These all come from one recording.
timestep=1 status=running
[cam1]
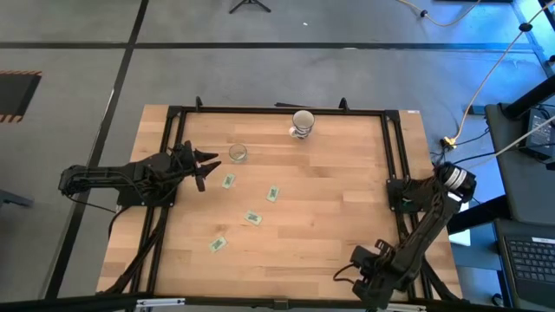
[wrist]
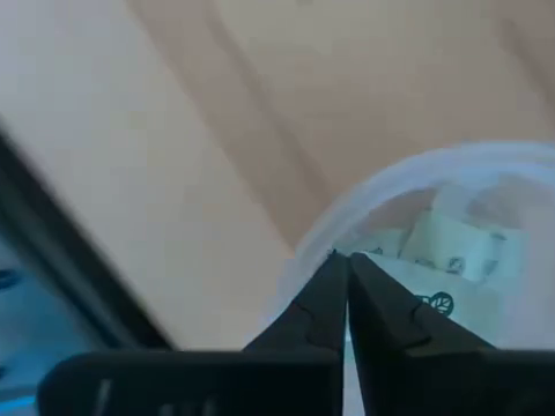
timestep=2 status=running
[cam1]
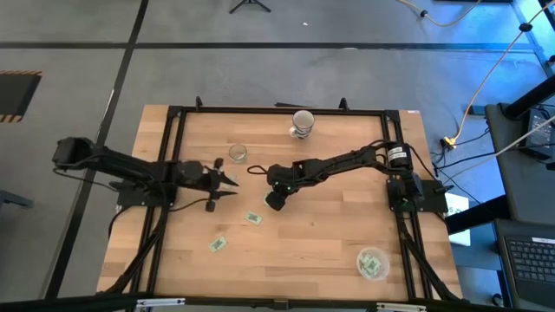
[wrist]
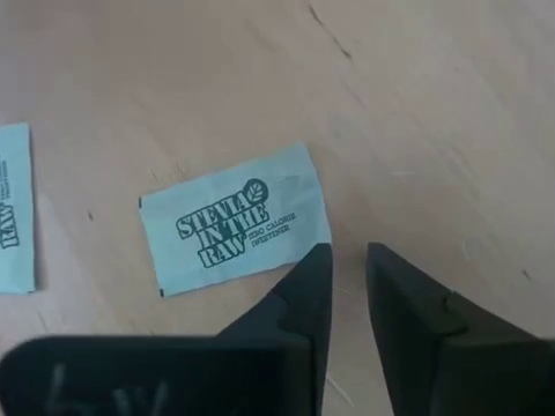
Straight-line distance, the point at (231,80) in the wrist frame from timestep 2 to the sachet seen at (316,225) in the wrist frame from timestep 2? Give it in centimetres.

5.3

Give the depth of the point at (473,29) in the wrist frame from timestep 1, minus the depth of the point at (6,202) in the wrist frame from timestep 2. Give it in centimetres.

-3.4

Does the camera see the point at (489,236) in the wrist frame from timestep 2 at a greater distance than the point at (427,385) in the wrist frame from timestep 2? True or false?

True

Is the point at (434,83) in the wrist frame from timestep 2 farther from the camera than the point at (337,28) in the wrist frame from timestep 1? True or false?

False

